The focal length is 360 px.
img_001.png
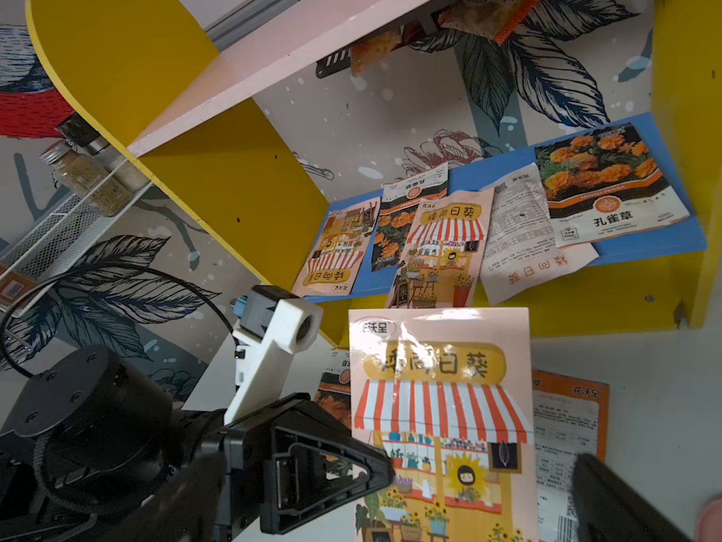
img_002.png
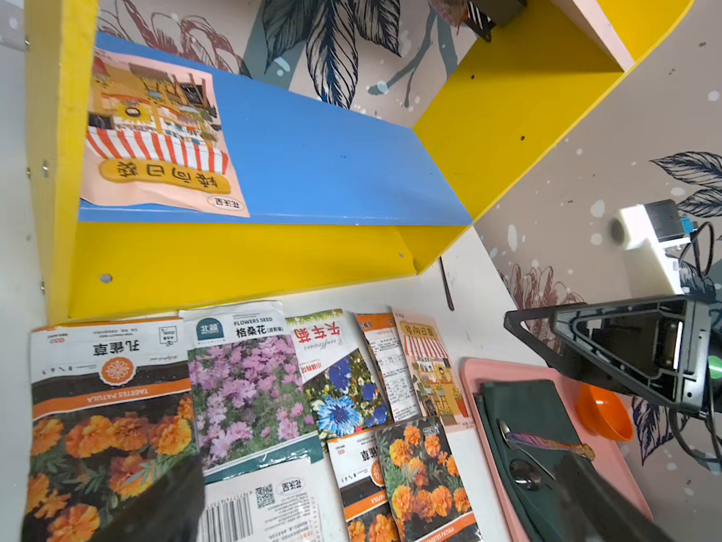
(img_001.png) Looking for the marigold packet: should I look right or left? right
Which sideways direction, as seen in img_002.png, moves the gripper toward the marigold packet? left
